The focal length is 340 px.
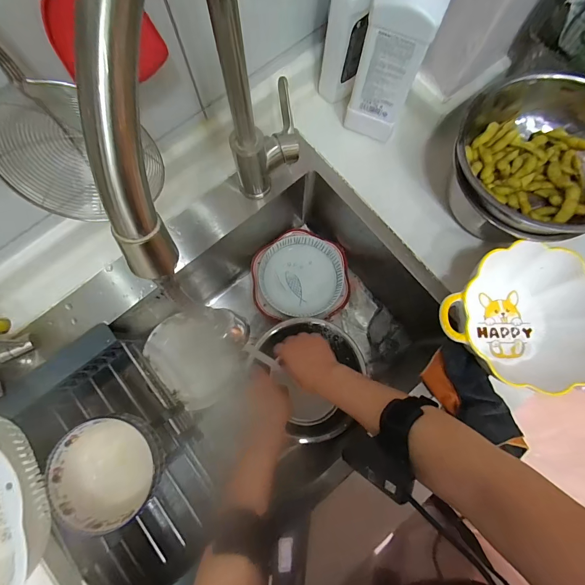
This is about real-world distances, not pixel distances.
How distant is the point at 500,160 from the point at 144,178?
1.538ft

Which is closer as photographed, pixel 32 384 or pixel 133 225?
pixel 133 225

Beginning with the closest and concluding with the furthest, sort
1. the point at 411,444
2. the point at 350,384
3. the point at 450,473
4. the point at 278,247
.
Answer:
the point at 450,473 < the point at 411,444 < the point at 350,384 < the point at 278,247

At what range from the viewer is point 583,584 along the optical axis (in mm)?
208

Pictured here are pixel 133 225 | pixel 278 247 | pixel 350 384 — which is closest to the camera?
pixel 133 225

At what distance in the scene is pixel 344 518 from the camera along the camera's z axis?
48.5 cm

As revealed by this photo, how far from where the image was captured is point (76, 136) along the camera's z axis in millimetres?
365

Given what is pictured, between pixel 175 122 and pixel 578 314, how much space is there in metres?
0.59

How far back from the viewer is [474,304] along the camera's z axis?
0.49 meters

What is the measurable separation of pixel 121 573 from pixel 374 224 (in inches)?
24.60

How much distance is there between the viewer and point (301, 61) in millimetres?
521

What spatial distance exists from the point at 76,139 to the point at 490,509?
0.53 metres

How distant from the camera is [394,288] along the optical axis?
660mm

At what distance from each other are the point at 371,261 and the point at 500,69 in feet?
1.19

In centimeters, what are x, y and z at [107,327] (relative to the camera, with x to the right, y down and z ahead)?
(-26.9, 5.0, 48.7)

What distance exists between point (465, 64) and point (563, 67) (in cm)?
12.4

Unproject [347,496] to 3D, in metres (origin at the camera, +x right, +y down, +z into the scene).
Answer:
(0.081, 0.300, 0.494)

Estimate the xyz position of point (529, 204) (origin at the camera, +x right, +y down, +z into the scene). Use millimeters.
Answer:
(315, -117, 445)

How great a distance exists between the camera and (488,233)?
49.6cm

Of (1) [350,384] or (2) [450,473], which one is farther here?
(1) [350,384]

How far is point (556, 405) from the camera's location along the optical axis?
1307 mm

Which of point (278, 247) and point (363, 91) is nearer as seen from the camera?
point (363, 91)

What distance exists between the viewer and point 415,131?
52.8 centimetres
